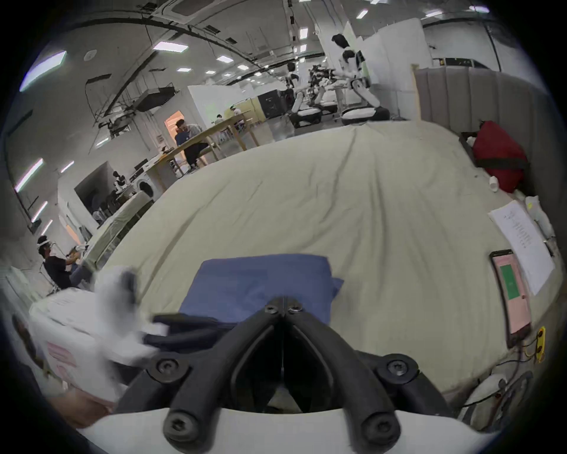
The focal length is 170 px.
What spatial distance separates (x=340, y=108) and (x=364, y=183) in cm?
435.8

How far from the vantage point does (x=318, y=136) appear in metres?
0.800

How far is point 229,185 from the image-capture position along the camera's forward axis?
0.655 metres

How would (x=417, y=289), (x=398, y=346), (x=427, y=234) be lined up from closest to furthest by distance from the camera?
(x=398, y=346) → (x=417, y=289) → (x=427, y=234)

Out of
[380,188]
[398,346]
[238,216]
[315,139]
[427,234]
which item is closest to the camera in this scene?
[398,346]

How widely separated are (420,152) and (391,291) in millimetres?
507

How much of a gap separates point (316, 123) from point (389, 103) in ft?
5.355

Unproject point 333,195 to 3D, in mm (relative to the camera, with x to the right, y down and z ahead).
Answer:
(116, -75, 378)

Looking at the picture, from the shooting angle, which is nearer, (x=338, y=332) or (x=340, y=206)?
(x=338, y=332)

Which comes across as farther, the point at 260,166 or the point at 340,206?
the point at 260,166

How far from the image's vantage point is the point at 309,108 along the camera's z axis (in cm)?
308.1

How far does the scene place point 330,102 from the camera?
360.0 cm

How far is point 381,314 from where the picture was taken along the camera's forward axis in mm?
172

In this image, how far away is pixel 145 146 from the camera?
5.177 meters

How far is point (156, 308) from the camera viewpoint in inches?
11.25

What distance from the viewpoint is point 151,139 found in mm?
5181

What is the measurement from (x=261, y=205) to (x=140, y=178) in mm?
2949

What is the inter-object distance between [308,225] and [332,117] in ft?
13.558

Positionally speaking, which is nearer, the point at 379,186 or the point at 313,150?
the point at 379,186

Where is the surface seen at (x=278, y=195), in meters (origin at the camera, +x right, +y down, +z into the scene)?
(-0.014, -0.087, 0.455)

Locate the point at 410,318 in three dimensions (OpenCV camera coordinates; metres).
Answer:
(0.160, 0.115, 0.151)

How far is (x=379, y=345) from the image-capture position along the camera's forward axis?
0.145 meters

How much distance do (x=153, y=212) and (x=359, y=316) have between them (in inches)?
47.17
